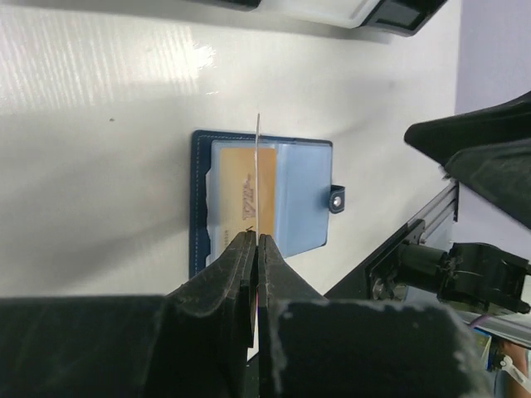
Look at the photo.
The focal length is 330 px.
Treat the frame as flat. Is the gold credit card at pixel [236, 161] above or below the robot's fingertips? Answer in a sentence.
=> The gold credit card at pixel [236, 161] appears above the robot's fingertips in the frame.
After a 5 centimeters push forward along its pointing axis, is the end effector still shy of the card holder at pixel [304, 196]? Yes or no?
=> Yes.
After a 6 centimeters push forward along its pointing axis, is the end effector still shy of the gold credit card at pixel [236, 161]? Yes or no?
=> Yes.
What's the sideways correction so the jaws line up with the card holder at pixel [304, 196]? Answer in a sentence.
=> My estimate is 3.5 centimeters right.
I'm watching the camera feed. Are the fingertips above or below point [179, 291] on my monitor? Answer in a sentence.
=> In the picture, the fingertips are above point [179, 291].
